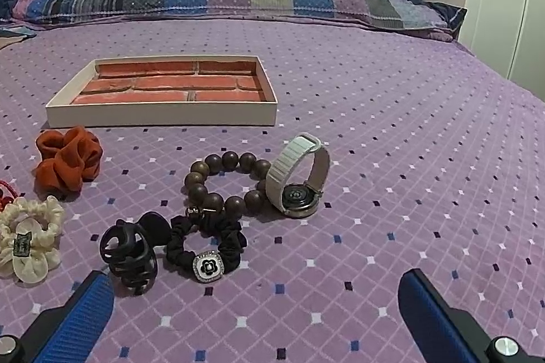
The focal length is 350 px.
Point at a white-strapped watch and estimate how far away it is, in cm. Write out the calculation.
Position in the image: (295, 201)
Endpoints: (286, 215), (309, 134)
Apparent size = √((309 − 286)² + (215 − 134)²) = 84 px
Actual size ≈ 7.6 cm
Distance = focal length × actual size ÷ apparent size = 350 × 7.6 ÷ 84 = 31.7 cm
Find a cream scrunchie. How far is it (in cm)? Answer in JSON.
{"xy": [34, 218], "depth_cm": 26.8}
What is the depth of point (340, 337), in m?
0.222
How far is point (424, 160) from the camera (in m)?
0.428
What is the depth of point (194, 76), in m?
0.630
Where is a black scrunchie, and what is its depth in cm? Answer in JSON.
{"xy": [220, 226], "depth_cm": 28.4}
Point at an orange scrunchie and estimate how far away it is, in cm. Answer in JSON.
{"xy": [71, 158], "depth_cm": 29.7}
